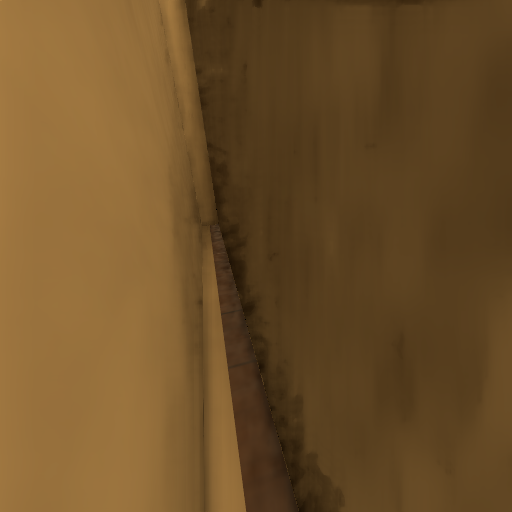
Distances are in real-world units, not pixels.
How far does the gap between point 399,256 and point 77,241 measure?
215 mm

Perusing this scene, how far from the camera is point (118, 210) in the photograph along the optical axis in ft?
0.759

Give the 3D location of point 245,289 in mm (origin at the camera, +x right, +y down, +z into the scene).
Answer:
(-35, 113, 650)

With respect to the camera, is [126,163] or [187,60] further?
[187,60]

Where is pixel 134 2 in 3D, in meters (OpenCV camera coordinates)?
(-0.330, -0.688, 0.523)

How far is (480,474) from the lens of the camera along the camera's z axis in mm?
65

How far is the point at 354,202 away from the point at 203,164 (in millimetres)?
2006

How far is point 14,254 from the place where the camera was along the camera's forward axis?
104mm

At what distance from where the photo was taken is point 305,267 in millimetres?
172

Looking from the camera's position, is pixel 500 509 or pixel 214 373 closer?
pixel 500 509

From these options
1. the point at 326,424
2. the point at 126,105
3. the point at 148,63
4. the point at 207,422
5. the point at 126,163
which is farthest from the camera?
the point at 148,63

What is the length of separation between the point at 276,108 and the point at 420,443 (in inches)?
9.58

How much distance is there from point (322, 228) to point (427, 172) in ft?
0.232

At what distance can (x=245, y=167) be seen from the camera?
344 mm

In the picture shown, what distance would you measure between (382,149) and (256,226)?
25.9cm

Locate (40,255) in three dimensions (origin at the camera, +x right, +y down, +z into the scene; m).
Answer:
(-0.133, 0.000, 0.119)

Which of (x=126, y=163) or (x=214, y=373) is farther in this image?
(x=214, y=373)

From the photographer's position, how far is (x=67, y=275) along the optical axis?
138mm

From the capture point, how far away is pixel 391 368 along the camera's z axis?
0.095 meters

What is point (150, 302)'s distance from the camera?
283mm

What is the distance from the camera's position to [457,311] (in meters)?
0.064

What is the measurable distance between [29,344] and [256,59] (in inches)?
11.91

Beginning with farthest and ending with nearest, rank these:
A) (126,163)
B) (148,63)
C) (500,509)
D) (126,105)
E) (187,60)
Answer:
(187,60) → (148,63) → (126,105) → (126,163) → (500,509)
